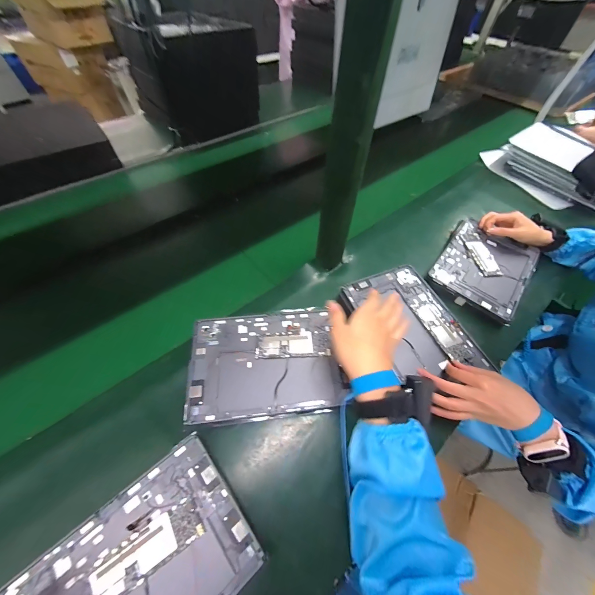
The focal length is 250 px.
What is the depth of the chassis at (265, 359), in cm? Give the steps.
Edge pixels: (184, 406), (347, 386)
Actual size ≈ 26.4 cm
Size in the image = √((347 − 184)² + (406 − 386)²) = 164 px
Depth = focal length × actual size / size in the image = 250 × 26.4 / 164 = 40.2 cm
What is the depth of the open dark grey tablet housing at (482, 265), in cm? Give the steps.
Edge pixels: (440, 252), (525, 290)
Actual size ≈ 19.1 cm
Size in the image = √((525 − 440)² + (290 − 252)²) = 93 px
Depth = focal length × actual size / size in the image = 250 × 19.1 / 93 = 51.3 cm
